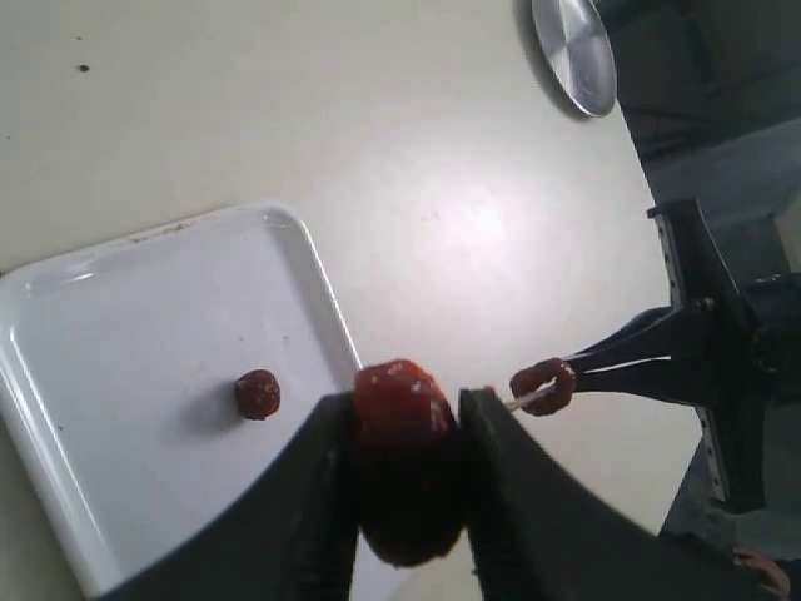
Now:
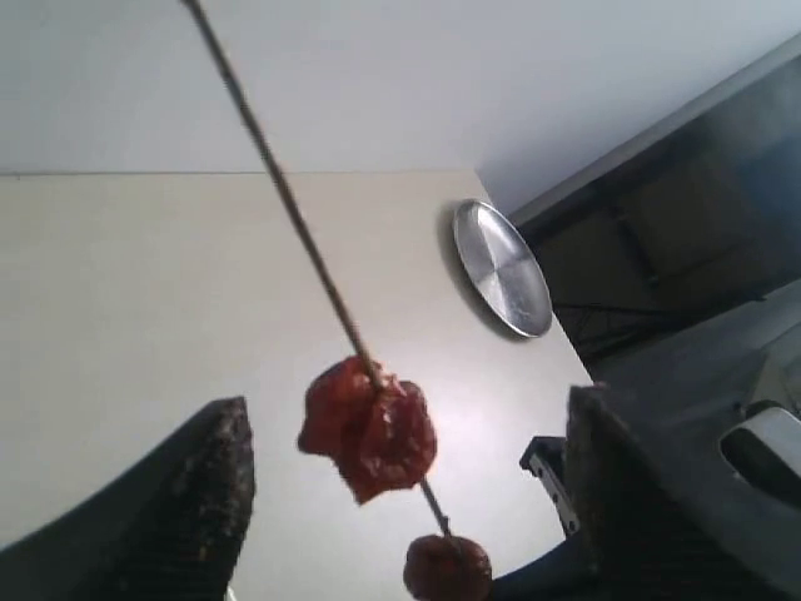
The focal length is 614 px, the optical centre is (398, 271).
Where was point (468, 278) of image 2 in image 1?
[541, 52]
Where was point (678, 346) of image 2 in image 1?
[724, 155]
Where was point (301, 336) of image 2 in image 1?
[383, 83]
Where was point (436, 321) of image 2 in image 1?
[505, 88]
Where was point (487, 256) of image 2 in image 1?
[560, 28]
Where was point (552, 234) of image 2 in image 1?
[620, 26]
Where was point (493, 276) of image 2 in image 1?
[564, 50]
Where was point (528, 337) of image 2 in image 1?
[591, 116]
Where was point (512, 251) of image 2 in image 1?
[585, 24]
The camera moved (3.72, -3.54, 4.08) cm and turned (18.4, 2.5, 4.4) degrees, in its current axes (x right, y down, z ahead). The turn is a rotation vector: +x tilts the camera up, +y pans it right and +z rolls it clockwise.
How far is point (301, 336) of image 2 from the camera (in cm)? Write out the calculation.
In image 1: (383, 83)
Lens distortion: small
Corrected for the turn = (383, 83) rotated by (-18.4, -2.5, -4.4) degrees = (351, 288)
Disparity in x = 351 − 301 = 50 px
Pixels from centre = 351 − 398 = -47 px
Depth = (focal length × move right − pixels from centre × move ahead) ÷ disparity = (614 × 3.72 − (-47) × 4.08) ÷ 50 = (2284.08 − (-191.76)) ÷ 50 = 2475.84 ÷ 50 = 49.5 cm
